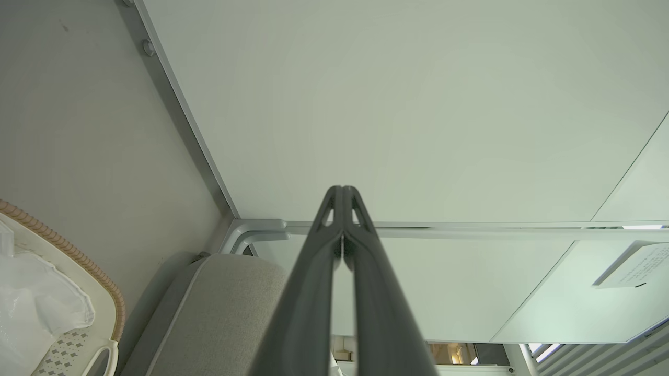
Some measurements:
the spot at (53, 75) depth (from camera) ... 397 mm
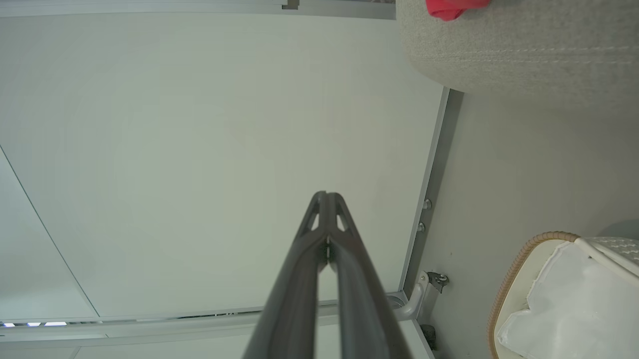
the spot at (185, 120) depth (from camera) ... 617 mm
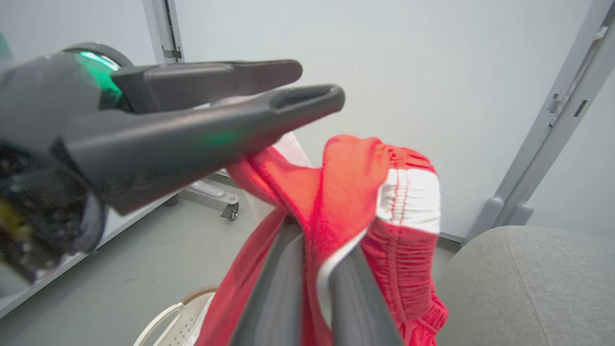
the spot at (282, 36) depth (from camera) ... 595 mm
